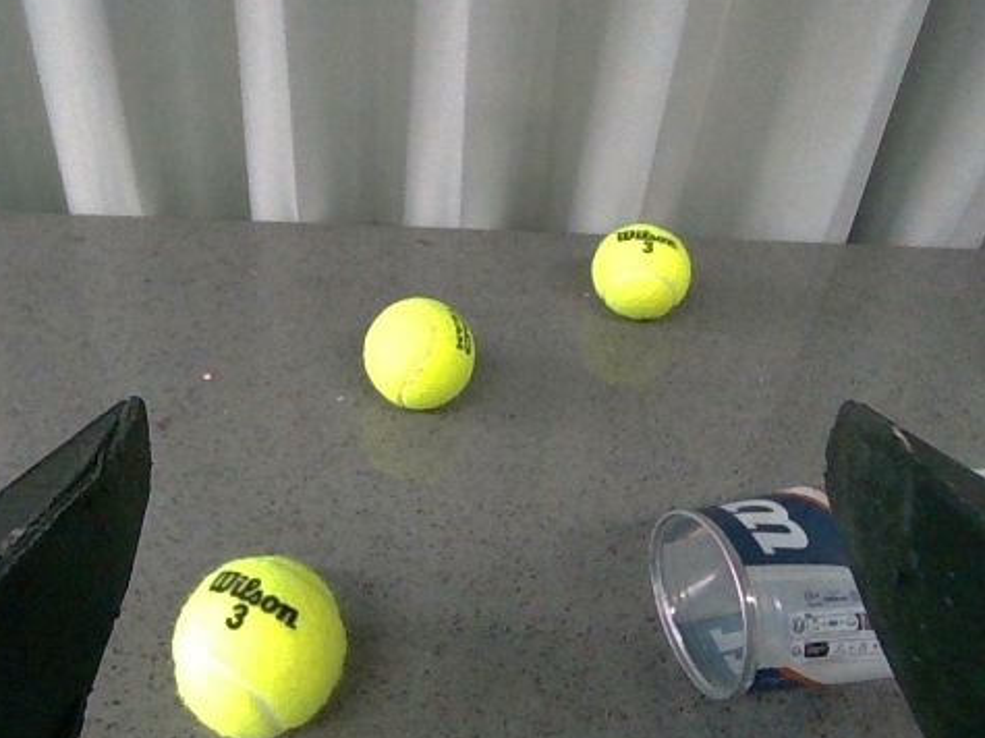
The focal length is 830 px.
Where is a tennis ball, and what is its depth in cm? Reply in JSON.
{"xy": [262, 637], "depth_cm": 30.8}
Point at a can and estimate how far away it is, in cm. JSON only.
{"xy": [760, 606], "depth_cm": 30.7}
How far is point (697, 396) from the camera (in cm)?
53.5
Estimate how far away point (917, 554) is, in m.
0.084
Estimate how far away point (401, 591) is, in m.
0.396
